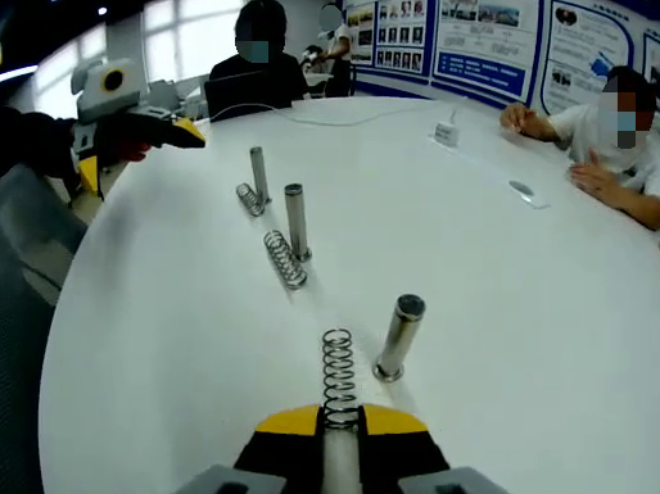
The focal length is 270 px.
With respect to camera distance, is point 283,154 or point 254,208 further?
point 283,154

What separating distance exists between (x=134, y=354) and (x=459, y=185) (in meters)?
0.368

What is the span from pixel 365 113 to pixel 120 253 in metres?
0.589

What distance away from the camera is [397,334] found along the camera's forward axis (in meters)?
0.102

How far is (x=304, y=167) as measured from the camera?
1.089ft

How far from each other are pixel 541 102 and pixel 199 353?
235.6cm

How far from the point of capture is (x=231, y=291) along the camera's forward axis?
0.580ft

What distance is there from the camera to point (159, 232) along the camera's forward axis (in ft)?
0.775

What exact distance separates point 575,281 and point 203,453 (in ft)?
1.055

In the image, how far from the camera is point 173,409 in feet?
0.362

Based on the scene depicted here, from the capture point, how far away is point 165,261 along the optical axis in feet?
0.667

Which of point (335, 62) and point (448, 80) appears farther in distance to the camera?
point (448, 80)

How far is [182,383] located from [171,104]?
8.045 feet

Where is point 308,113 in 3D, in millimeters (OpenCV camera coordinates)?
(-53, -324, 598)

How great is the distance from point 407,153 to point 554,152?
638 millimetres

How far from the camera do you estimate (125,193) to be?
1.081 feet

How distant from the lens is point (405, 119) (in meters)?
0.572

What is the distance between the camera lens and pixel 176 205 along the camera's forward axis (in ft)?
0.903

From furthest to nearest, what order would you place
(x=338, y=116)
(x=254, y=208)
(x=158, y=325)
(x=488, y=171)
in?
1. (x=338, y=116)
2. (x=488, y=171)
3. (x=254, y=208)
4. (x=158, y=325)

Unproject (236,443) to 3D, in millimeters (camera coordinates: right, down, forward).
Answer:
(-47, 94, 101)

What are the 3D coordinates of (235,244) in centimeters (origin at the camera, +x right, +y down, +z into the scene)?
(-7.9, -0.3, 21.7)

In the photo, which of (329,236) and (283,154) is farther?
(283,154)

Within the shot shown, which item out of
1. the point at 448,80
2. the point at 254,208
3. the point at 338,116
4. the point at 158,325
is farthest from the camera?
the point at 448,80
